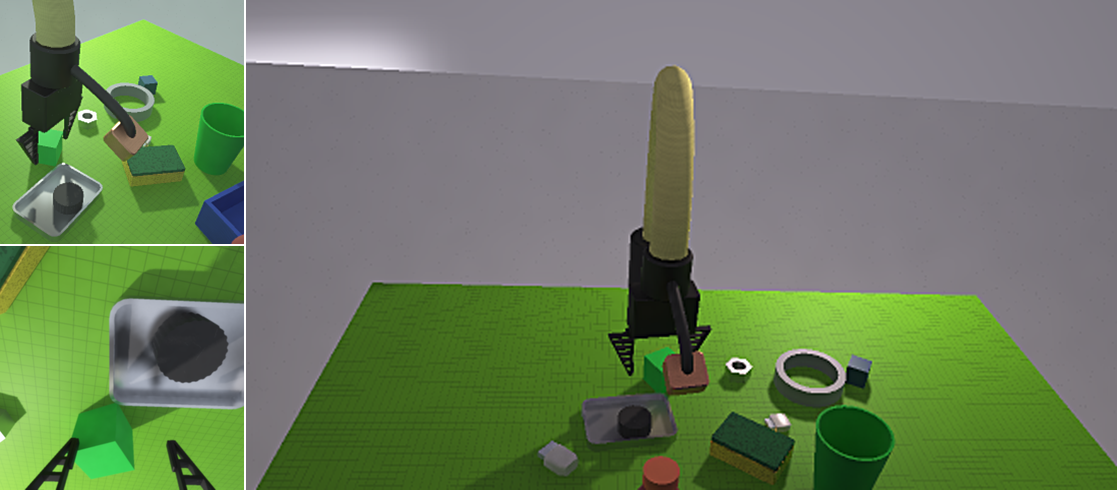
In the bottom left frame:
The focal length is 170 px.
distance from camera to the cap at pixel (x=189, y=347) (centimeters): 9.9
the spot at (x=213, y=451) vs the tray at pixel (x=217, y=389) depth delta (centimeters): 4.8
the spot at (x=80, y=404) depth (from camera) (centimeters): 15.3
extra depth of the spot at (x=36, y=340) over the spot at (x=196, y=305) (centimeters): 2.5
the cube at pixel (x=104, y=441) z-depth (centimeters): 12.0
depth to the spot at (x=175, y=388) (centimeters): 13.8
sensor-to-spot at (x=147, y=365) distance (centimeters): 12.7
Distance (the cube at pixel (x=104, y=441), the tray at pixel (x=217, y=389)) (centimeters): 10.0
